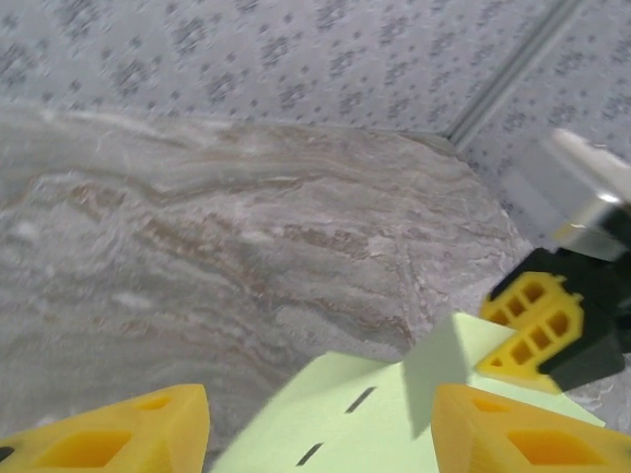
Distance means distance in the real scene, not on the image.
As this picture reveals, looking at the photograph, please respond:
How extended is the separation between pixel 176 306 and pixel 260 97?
1.161ft

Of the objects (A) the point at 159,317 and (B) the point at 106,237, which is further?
(B) the point at 106,237

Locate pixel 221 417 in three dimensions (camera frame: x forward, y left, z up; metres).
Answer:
(0.346, 0.077, -0.149)

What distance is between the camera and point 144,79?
519mm

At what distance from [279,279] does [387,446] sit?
9.54 inches

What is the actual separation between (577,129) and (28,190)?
2.685 feet

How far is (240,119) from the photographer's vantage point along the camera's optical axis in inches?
24.15

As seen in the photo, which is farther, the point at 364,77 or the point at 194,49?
the point at 364,77

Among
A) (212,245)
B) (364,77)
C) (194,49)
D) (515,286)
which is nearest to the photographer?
(515,286)

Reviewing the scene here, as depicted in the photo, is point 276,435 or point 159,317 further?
point 159,317

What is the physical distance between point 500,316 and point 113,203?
373 millimetres

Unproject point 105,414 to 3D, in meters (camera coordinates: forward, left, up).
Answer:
(0.074, 0.037, -0.031)

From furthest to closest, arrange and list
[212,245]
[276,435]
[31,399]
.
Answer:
[212,245] → [31,399] → [276,435]

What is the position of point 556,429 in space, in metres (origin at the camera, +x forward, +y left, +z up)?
(0.068, -0.039, -0.031)

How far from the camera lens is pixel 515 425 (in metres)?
0.069

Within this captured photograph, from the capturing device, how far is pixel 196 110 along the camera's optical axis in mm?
589

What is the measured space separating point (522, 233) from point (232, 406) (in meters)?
0.642

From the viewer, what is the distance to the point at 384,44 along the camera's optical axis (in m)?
0.647

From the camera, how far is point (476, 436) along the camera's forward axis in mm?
68

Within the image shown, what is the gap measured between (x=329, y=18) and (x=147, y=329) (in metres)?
0.450

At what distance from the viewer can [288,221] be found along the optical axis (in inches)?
20.73

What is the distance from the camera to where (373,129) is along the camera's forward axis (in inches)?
30.34

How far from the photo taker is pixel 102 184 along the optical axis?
43.9cm
